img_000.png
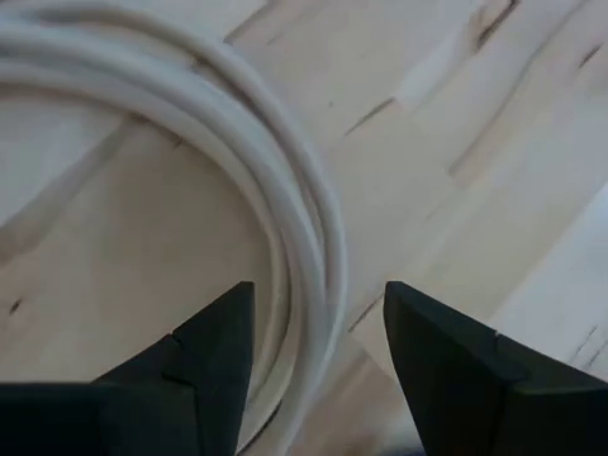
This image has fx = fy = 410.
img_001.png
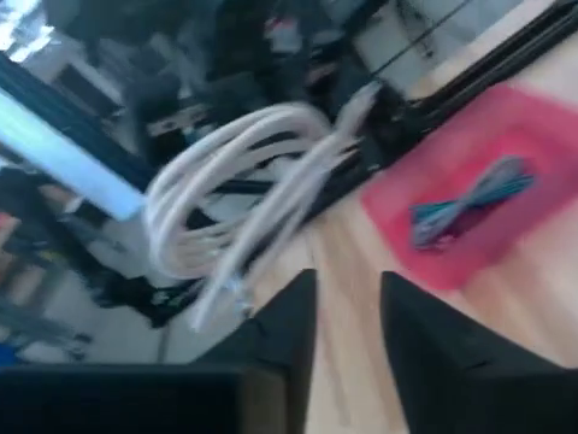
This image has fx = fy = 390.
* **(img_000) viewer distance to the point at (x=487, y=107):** 14.3 cm
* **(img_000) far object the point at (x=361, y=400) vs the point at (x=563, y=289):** the point at (x=563, y=289)
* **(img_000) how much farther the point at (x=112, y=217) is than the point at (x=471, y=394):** 3.8 cm
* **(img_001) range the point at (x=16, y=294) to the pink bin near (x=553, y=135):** 358.8 cm
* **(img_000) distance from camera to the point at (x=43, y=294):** 10.2 cm
